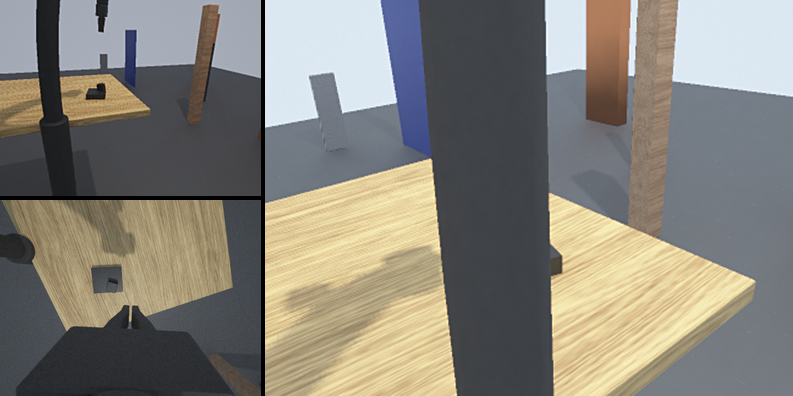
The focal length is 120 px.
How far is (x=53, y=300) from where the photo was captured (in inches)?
17.11

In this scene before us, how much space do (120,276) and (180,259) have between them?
22.8 cm

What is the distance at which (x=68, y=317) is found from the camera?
45.2 centimetres

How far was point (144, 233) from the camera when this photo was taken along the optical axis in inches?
15.99

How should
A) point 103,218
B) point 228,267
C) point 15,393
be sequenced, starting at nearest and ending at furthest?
point 103,218
point 228,267
point 15,393

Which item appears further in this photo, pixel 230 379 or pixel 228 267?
pixel 230 379

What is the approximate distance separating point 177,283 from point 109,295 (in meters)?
0.261

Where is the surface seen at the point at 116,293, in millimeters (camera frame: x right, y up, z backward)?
(-51, 16, -444)

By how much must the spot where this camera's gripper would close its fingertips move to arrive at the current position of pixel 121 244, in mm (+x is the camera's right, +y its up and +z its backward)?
(-30, 203, -252)

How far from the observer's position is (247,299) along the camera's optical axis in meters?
1.311

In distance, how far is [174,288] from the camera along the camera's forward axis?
1.493ft

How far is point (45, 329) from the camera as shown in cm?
123.2

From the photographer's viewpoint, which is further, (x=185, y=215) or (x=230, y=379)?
(x=230, y=379)

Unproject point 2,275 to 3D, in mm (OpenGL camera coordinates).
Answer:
(-1173, 203, -1095)

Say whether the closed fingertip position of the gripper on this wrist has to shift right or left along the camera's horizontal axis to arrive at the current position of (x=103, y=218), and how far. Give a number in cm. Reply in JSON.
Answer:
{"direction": "left", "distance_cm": 8.8}

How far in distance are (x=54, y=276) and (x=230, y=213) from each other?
155.3 cm

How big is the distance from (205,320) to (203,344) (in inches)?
11.46

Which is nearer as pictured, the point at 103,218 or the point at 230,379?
the point at 103,218

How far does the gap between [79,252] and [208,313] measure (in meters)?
1.411

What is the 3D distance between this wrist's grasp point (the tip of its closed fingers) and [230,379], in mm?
1581

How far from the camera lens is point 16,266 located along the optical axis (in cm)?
108.6

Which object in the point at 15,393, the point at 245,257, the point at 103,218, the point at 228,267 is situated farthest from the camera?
the point at 15,393

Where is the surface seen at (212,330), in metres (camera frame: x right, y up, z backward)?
(0.937, -0.370, -1.366)

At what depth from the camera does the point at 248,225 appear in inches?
45.04

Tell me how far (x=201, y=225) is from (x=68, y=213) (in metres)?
0.444

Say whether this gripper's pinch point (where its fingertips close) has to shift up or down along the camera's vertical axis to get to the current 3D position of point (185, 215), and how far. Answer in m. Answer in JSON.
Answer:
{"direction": "up", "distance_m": 0.297}

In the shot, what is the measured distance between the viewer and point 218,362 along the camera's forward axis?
1.312m
